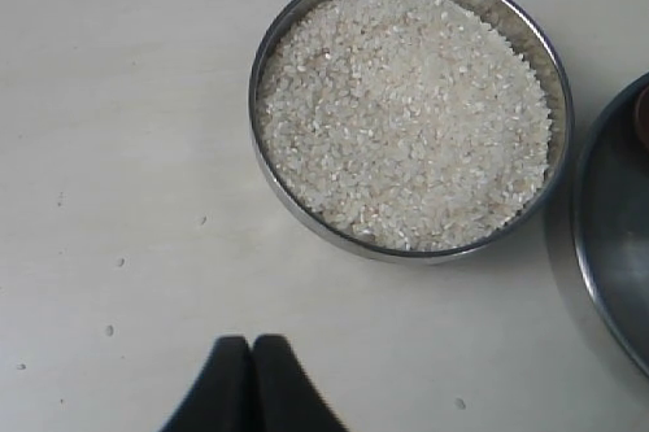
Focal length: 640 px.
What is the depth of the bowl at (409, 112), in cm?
27.3
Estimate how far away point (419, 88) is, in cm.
29.3
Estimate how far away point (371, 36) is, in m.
0.30
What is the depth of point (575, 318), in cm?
31.3
